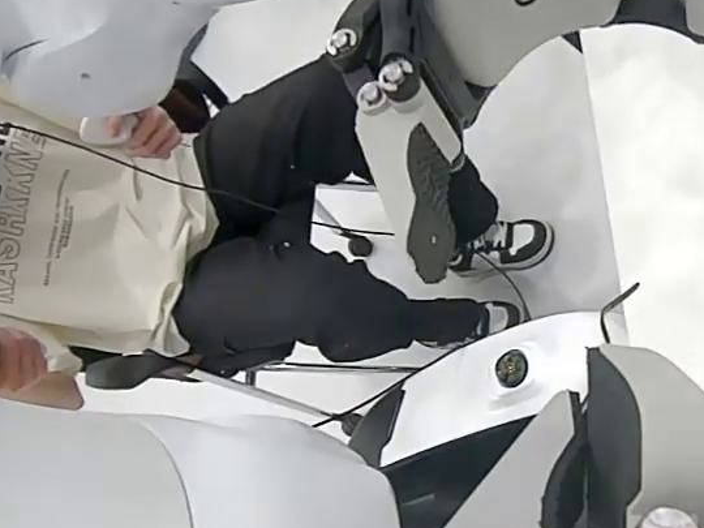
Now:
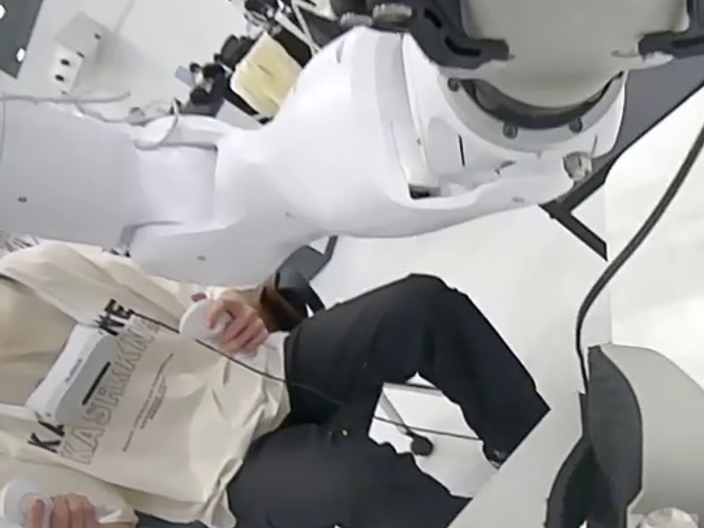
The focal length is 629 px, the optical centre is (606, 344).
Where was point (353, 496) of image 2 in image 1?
[311, 311]
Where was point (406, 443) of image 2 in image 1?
[347, 246]
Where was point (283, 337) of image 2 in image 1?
[191, 139]
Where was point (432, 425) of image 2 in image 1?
[371, 225]
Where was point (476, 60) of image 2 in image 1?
moved
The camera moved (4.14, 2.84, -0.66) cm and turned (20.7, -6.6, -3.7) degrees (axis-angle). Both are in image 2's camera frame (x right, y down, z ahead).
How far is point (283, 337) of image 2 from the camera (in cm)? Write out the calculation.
In image 1: (191, 139)
Lens distortion: too large to triangulate
Estimated depth ≈ 105.9 cm
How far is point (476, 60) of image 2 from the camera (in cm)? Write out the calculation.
In image 1: it moved, so can't triangulate
Estimated depth ≈ 15.4 cm
